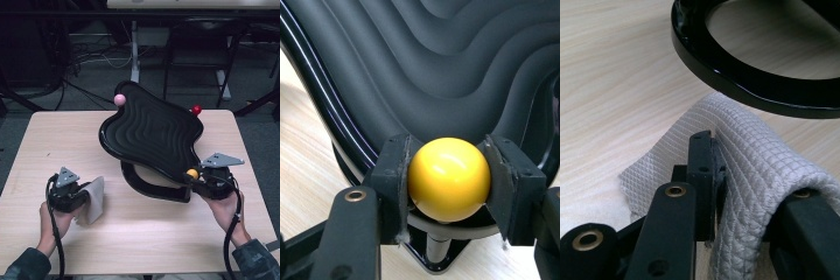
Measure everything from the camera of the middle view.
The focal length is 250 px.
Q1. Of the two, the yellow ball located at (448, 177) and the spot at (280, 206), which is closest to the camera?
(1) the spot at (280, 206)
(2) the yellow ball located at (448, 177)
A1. 2

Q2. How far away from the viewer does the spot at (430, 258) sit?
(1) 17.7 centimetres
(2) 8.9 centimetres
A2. 1

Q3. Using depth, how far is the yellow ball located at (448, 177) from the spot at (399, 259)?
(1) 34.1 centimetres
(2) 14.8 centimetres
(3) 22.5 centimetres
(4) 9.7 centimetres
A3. 2

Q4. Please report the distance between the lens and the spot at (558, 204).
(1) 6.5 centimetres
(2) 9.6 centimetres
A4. 1

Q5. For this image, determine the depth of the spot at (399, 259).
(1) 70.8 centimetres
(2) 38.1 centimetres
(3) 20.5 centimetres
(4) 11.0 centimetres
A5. 3

